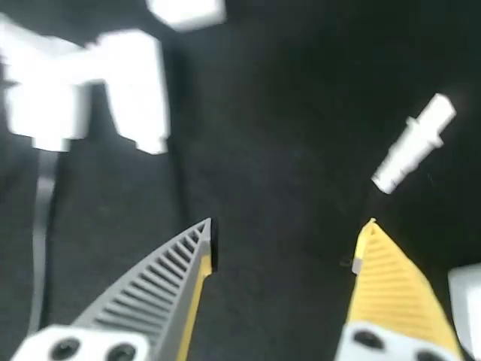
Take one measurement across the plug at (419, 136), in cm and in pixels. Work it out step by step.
Real size ~ 5.5 cm
Edges: (372, 180), (452, 106)
Size in pixels = sqrt((452 - 372)**2 + (180 - 106)**2) = 109 px
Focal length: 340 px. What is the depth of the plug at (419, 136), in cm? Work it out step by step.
Depth = focal length * real size / size in pixels = 340 * 5.5 / 109 = 17.2 cm
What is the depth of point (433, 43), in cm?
17.0
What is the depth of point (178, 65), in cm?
17.7
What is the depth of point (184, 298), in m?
0.092
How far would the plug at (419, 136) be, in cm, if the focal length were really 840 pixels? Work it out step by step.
Depth = focal length * real size / size in pixels = 840 * 5.5 / 109 = 42.4 cm
